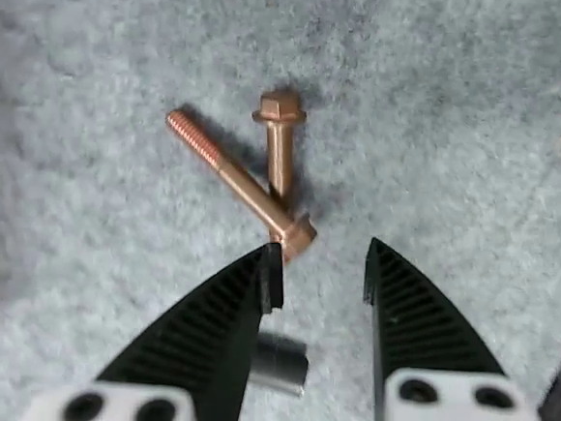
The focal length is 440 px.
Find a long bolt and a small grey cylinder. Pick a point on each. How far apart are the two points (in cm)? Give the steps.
Long bolt: pixel (236, 178), depth ≈ 16.5 cm
Small grey cylinder: pixel (280, 362), depth ≈ 20.8 cm
Difference across the image ≈ 8.8 cm
Depth difference = 20.8 − 16.5 = 4.3 cm
Total distance = √(difference across the image² + depth difference²) = √(8.8² + 4.3²) = 9.8 cm
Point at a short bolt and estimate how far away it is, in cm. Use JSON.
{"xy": [279, 145], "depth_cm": 16.2}
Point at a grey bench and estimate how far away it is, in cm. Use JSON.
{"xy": [464, 103], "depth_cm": 16.6}
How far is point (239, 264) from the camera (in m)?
0.117
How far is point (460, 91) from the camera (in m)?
0.164
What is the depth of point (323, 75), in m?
0.165
